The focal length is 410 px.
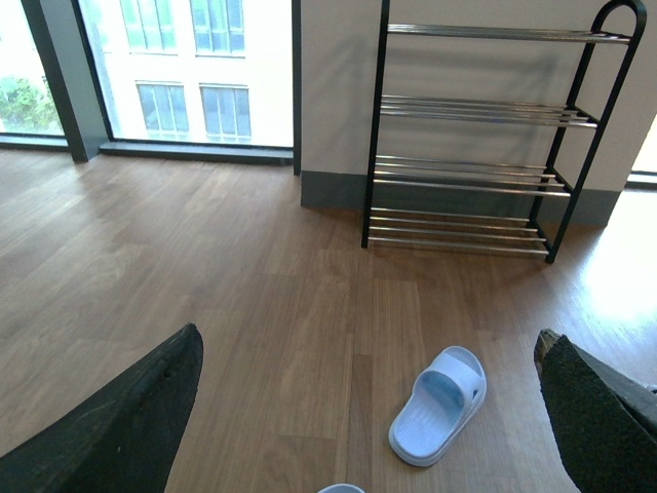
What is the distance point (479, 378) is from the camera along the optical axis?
67.2 cm

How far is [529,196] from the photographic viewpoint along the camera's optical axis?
1.174 m

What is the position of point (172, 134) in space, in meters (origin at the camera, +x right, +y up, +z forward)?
(-0.660, 0.502, 1.745)

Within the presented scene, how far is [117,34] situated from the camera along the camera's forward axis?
5.106 feet

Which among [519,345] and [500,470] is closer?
[500,470]

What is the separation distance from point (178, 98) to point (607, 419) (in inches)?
72.29

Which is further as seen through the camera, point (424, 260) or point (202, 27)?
point (202, 27)

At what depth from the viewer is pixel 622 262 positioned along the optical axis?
102.3 cm

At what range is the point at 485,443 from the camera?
637 millimetres

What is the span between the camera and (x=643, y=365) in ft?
2.494

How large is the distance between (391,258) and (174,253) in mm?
564

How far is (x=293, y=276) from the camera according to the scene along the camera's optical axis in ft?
3.200

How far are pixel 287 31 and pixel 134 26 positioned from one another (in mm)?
588

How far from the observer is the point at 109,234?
115.3 cm

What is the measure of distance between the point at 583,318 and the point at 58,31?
180.7 cm

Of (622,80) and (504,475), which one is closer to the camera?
(504,475)

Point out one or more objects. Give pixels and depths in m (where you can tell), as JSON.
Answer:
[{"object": "rack", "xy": [472, 108]}, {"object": "mid-floor slipper", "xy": [438, 404], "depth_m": 0.639}]

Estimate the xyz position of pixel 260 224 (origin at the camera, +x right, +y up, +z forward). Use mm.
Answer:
(-195, 79, 1191)
